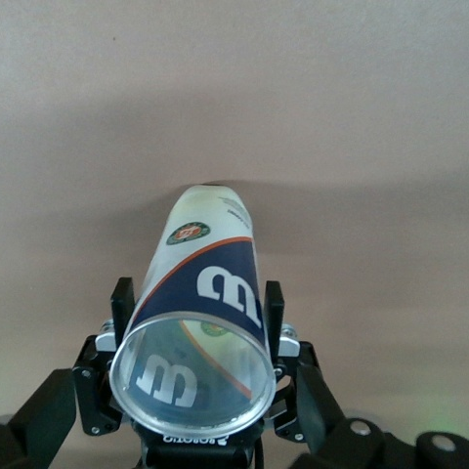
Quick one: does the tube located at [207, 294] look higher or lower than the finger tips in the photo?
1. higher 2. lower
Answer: 1. higher
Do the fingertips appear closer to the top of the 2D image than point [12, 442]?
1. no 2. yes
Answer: 2. yes
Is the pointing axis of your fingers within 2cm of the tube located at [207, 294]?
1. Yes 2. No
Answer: 2. No
